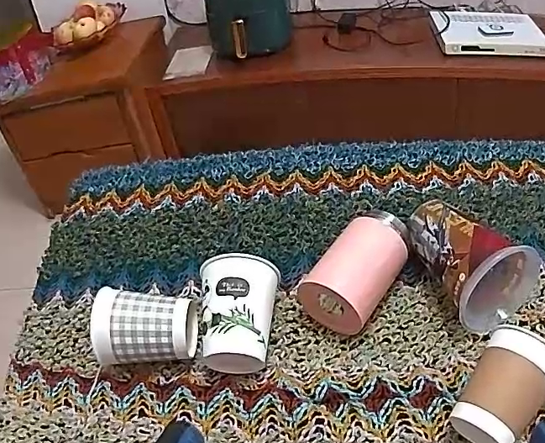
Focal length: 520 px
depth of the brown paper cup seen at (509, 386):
333mm.
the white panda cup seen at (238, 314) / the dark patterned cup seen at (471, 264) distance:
195mm.
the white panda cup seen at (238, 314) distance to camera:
417mm.
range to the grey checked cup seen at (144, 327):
427mm.
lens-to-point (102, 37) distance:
1422mm.
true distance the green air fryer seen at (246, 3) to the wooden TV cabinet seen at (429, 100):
567mm.
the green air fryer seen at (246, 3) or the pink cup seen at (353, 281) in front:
The pink cup.
